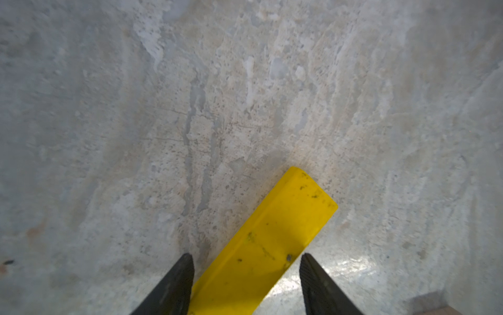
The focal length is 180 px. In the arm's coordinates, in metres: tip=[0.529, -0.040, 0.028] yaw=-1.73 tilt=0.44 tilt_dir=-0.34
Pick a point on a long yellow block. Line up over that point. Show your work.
Long yellow block: at (274, 235)
Going straight down, the gripper lands at: (248, 260)
Offset right in the picture ≈ 0.013 m
Offset up in the picture ≈ 0.016 m
Picture right, in the arm's axes = (cos(yaw), sin(yaw)) = (cos(-1.73), sin(-1.73)) = (-0.159, -0.987)
Picture up, in the arm's axes = (-sin(yaw), cos(yaw)) = (0.987, -0.159)
Move = offset right × picture right + offset up × picture up = 0.013 × (-0.159, -0.987) + 0.016 × (0.987, -0.159) = (0.014, -0.015) m
Target = tip + move = (0.529, -0.040) + (0.014, -0.015) = (0.543, -0.055) m
Distance to move = √(0.014² + (-0.015)²) = 0.021 m
Lined up already (within 0.02 m)? 0.021 ≥ 0.02, so no
